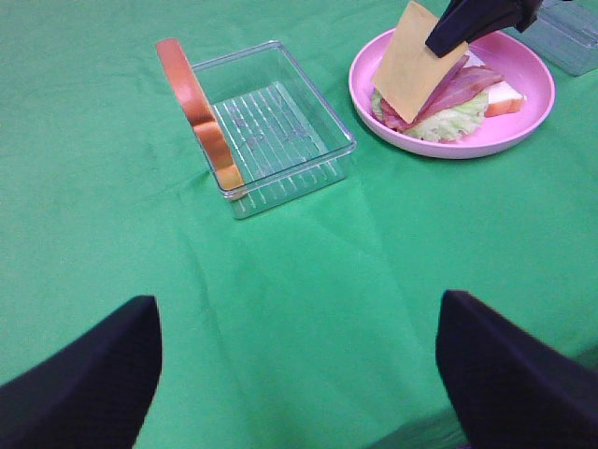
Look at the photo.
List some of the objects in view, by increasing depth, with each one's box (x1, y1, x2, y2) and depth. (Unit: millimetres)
- sandwich: [371, 2, 525, 142], 441 mm
- clear plastic container: [192, 41, 356, 219], 494 mm
- pink plate: [349, 29, 555, 159], 517 mm
- clear plastic container: [505, 0, 598, 76], 521 mm

